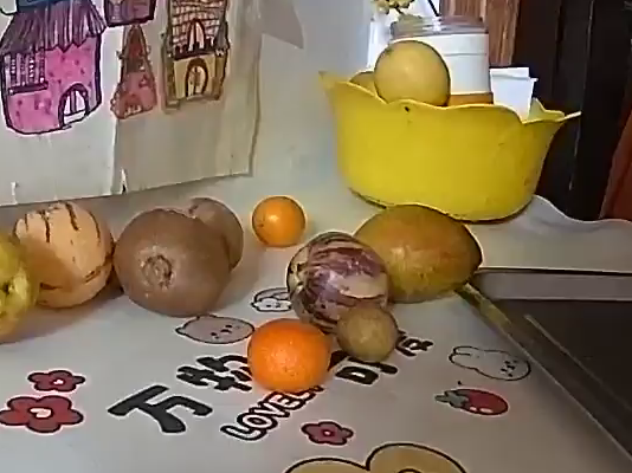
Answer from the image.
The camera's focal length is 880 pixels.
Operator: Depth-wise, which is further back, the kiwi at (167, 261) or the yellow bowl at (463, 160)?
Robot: The yellow bowl
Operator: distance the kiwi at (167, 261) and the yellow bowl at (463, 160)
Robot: Approx. 32.6 cm
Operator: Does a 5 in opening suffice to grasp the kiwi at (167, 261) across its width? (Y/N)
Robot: Y
